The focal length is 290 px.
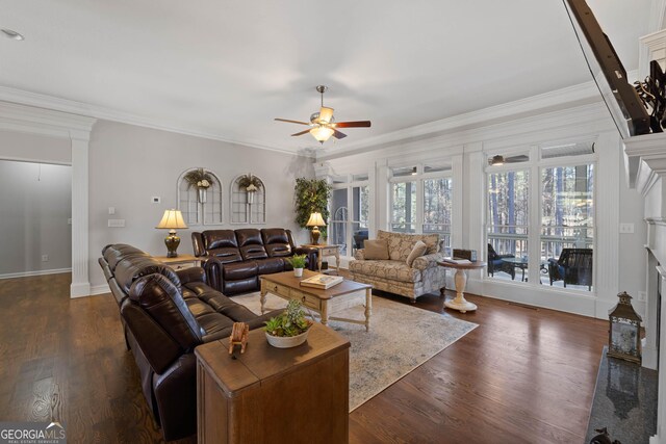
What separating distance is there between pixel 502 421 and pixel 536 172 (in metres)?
3.62

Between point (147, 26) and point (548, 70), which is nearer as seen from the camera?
point (147, 26)

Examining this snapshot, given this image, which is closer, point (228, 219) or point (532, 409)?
point (532, 409)

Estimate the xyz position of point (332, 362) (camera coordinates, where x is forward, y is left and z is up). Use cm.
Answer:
(134, 0, -66)

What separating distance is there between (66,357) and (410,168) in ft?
18.3

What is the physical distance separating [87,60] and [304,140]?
3.73m

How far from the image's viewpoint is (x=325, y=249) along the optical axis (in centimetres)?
594

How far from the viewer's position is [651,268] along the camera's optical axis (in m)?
2.38

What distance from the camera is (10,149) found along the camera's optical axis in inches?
159

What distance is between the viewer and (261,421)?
3.67 feet

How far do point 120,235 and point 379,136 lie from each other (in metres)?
4.96

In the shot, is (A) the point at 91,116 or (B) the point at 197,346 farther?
(A) the point at 91,116

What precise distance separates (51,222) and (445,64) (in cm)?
832

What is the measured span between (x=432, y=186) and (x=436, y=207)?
15.7 inches

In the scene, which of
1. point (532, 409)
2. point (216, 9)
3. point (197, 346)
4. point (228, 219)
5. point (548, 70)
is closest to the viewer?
point (197, 346)

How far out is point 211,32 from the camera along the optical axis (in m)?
2.60

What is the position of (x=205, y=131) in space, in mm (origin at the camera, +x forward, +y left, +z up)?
(5527, 2461, 1748)

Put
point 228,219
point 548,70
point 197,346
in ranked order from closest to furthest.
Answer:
point 197,346
point 548,70
point 228,219

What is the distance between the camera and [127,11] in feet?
7.75

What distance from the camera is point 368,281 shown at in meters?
4.70

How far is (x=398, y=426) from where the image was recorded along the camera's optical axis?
1.78m

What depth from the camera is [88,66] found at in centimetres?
320

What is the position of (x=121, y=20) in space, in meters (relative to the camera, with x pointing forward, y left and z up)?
(2.46, 1.82, 1.74)
